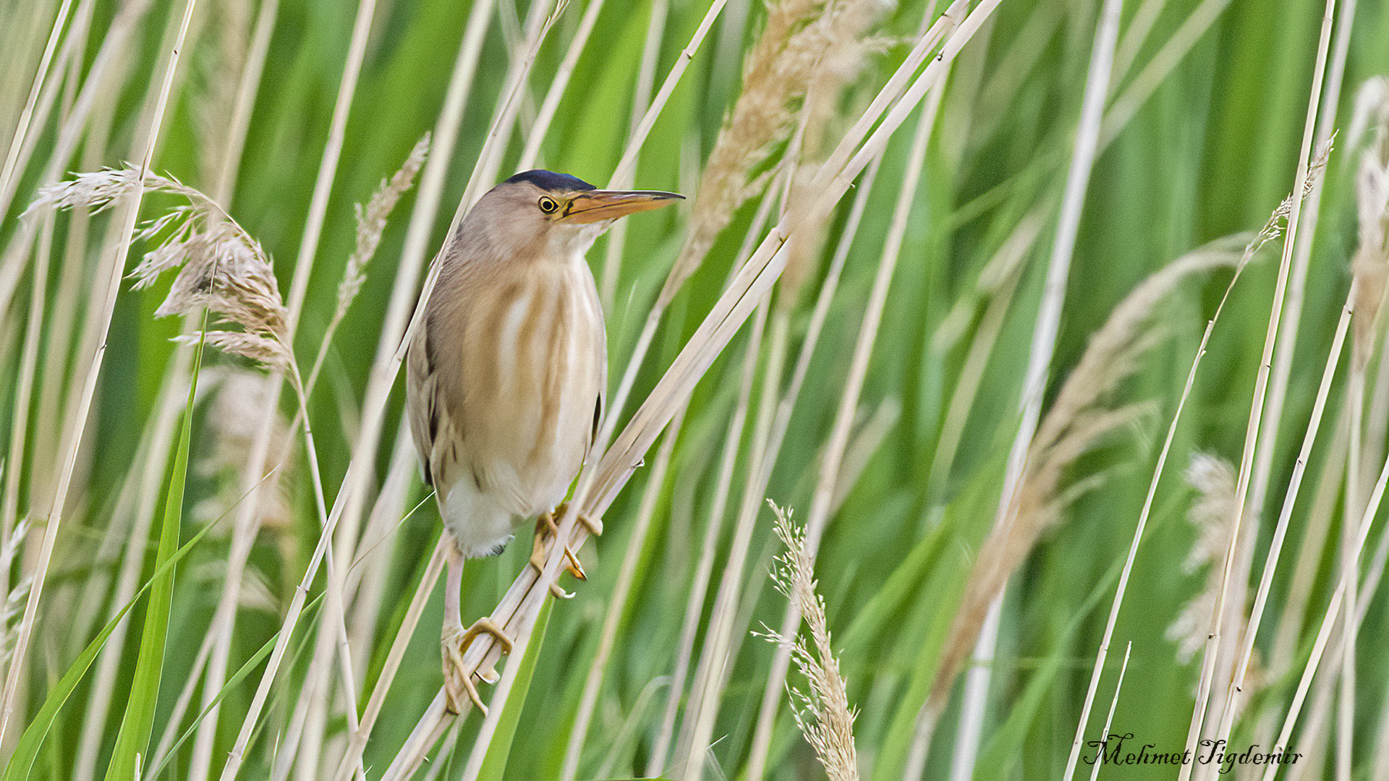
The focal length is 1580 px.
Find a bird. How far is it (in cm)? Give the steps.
Location: (510, 378)
Opposite edges: (451, 711), (548, 174)
Size in pixels = √((548 - 451)² + (711 - 174)²) = 546 px
Real size ≈ 24.8 cm
Depth = focal length × real size / size in pixels = 1580 × 24.8 / 546 = 71.8 cm
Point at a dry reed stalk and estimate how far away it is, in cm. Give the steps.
Location: (1292, 328)
Opposite edges: (1225, 734), (1353, 0)
Size in pixels = √((1353 - 1225)² + (734 - 0)²) = 745 px
Real size ≈ 32.2 cm
Depth = focal length × real size / size in pixels = 1580 × 32.2 / 745 = 68.3 cm
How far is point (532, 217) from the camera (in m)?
0.684
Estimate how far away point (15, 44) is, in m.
0.745
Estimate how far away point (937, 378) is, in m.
0.735
